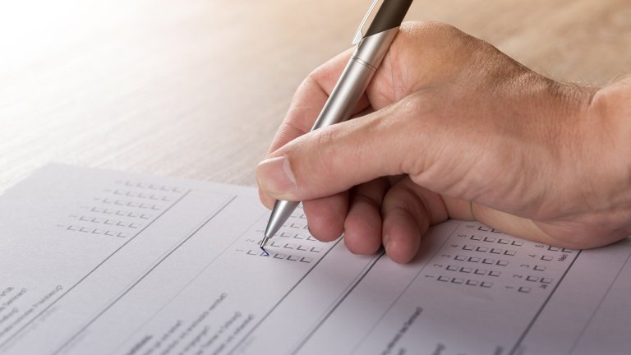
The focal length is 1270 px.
| the pen barrel at [355, 78] aperture needed | 1.2 cm |
